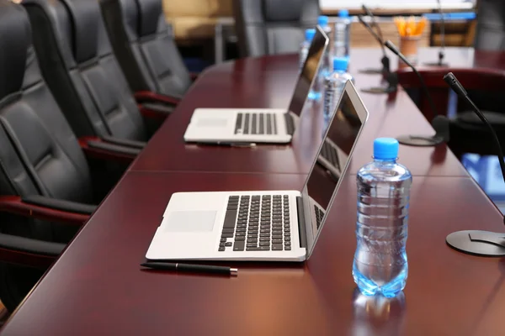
From the viewpoint of this photo, the laptop keyboard at (257, 223) is 147 cm away.
The distance between the lens and the black pen at (192, 268) is 135 cm.
The open laptop at (262, 209) lies at roughly 153 cm from the camera.
Measured in 3D, the distance from the plastic water bottle at (381, 222) to the open laptop at (262, 209) is 27 cm.
Of the gooseneck microphone at (435, 122) and the spot at (138, 231), the camera is closer to the spot at (138, 231).
The z-distance from the camera to the laptop lid at (345, 146) is 138 cm.
